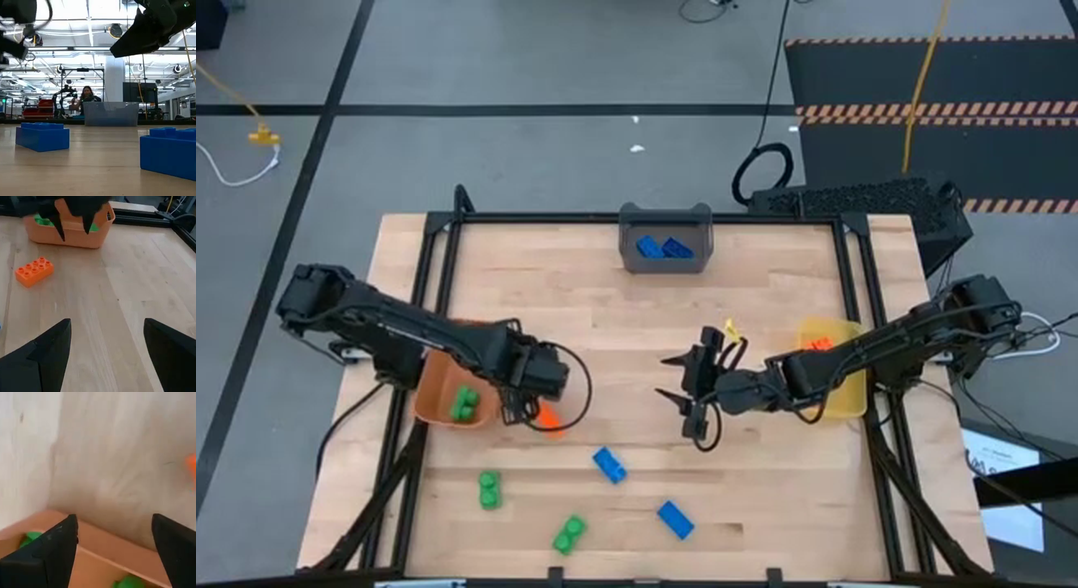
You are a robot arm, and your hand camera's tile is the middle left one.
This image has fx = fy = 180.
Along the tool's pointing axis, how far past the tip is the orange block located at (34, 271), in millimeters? Roughly 208 mm.
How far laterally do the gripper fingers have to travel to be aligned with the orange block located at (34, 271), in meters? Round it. 0.11 m to the left, roughly.
